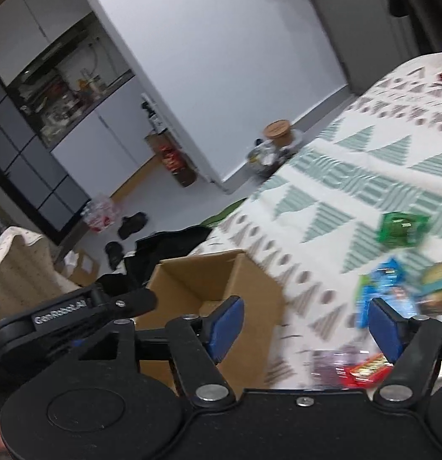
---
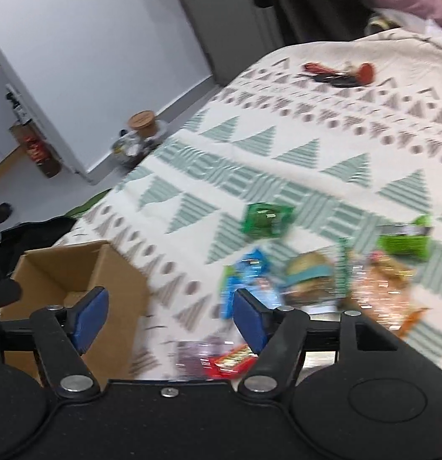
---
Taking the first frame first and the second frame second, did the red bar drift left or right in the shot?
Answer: left
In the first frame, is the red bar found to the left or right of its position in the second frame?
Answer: right
